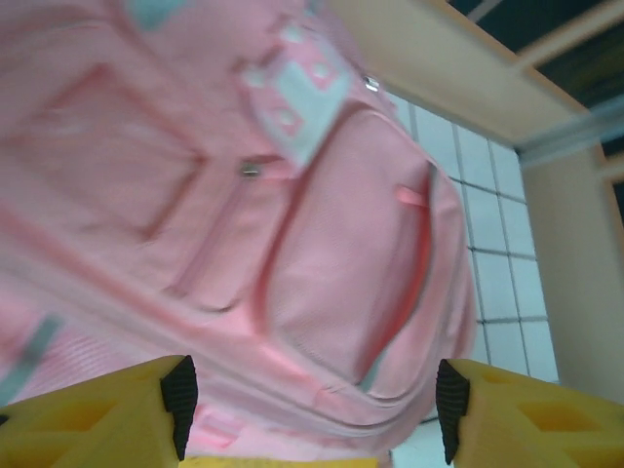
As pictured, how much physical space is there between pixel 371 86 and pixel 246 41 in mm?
146

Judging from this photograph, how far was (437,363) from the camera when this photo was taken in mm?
315

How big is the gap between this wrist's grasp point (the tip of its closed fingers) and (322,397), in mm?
178

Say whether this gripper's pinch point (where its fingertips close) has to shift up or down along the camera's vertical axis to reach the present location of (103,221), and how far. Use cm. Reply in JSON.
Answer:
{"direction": "up", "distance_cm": 4.1}

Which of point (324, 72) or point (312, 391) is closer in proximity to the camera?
point (312, 391)

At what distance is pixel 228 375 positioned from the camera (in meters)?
0.223

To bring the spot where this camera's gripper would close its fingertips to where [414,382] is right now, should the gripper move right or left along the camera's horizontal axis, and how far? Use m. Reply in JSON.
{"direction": "right", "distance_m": 0.076}

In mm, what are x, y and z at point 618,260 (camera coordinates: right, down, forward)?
(507, 40, 627)

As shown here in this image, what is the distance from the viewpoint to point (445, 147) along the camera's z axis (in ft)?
1.825

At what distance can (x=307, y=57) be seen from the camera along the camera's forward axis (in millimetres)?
303

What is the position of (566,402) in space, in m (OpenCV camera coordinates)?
(0.047, 0.031, 0.070)

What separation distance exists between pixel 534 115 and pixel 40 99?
701 millimetres

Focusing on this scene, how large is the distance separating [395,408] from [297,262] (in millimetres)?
126

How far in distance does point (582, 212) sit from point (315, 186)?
2.014 feet

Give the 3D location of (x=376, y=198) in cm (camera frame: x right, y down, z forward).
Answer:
(5.6, -3.2, 32.6)

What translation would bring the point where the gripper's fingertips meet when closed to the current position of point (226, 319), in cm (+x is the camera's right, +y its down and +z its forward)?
(-4.9, 1.3, 12.7)

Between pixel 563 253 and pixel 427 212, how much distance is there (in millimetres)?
489

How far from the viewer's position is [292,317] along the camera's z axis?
0.812 ft

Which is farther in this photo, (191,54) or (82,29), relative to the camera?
(191,54)

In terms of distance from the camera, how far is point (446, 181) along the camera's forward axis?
0.364 metres

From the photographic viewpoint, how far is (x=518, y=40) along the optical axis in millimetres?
471

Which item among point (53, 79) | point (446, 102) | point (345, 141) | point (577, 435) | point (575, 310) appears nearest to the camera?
point (577, 435)

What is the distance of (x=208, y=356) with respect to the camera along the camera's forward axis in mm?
213

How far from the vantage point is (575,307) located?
0.664 m

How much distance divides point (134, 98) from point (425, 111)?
0.434 meters

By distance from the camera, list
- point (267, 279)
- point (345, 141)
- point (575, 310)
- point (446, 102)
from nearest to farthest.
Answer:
1. point (267, 279)
2. point (345, 141)
3. point (446, 102)
4. point (575, 310)

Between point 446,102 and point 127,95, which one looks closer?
point 127,95
